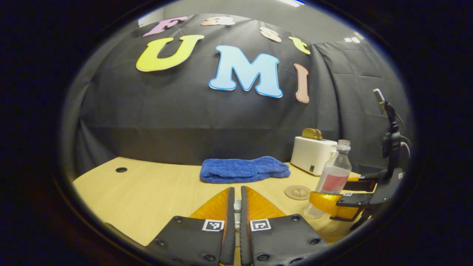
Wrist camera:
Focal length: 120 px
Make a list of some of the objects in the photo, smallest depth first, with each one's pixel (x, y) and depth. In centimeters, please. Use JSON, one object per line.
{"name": "round wooden coaster", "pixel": [298, 192], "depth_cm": 29.1}
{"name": "blue towel", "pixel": [213, 170], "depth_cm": 37.7}
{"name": "white toaster", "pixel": [310, 155], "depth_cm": 45.0}
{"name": "blue letter M", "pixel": [232, 58], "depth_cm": 47.6}

